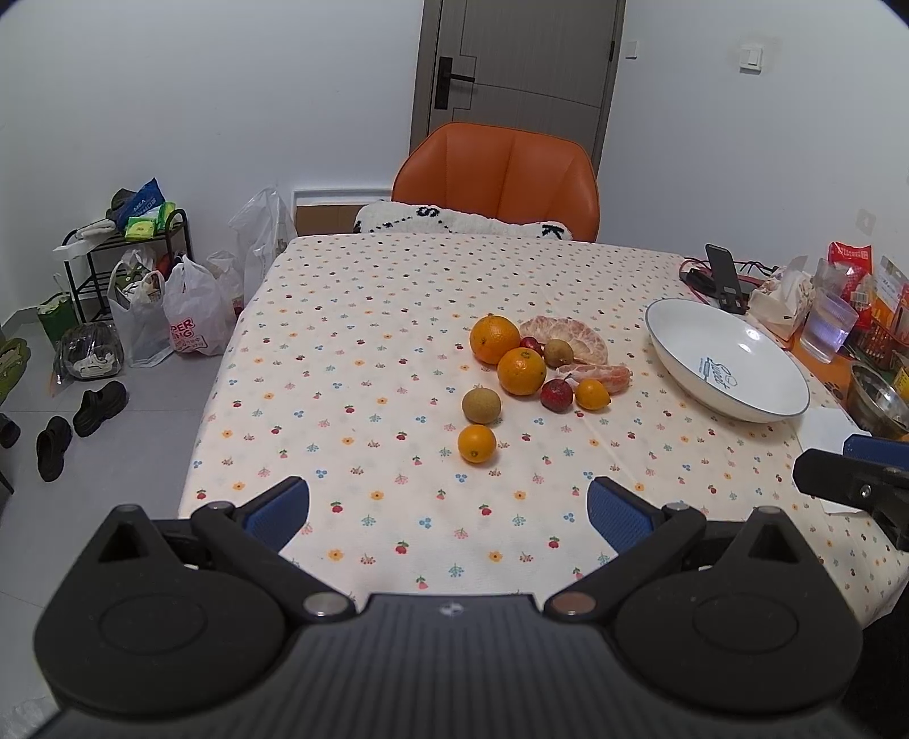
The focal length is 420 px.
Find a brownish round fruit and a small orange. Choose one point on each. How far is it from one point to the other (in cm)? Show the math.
Brownish round fruit: at (557, 352), depth ≈ 36.6 cm
Small orange: at (493, 335), depth ≈ 34.5 cm
Offset across the image ≈ 6.0 cm
Depth offset = 36.6 − 34.5 = 2.1 cm
Straight-line distance = √(offset across the image² + depth offset²) = √(6.0² + 2.1²) = 6.4 cm
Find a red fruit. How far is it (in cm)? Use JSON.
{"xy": [557, 396], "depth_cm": 31.9}
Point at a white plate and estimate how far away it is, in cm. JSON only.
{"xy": [714, 355], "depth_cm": 41.8}
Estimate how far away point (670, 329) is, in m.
0.428
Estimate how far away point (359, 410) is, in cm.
30.5
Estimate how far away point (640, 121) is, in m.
1.387
